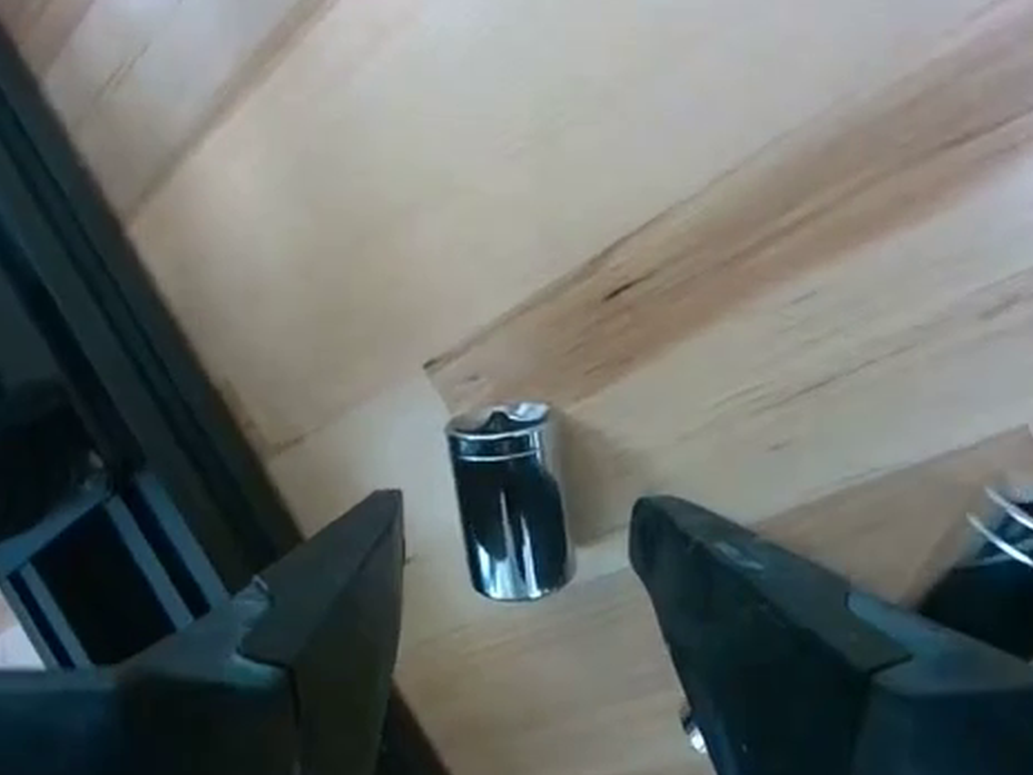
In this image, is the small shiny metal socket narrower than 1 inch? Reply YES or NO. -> YES
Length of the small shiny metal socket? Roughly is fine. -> 1 inch
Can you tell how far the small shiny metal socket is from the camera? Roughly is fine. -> 4 inches
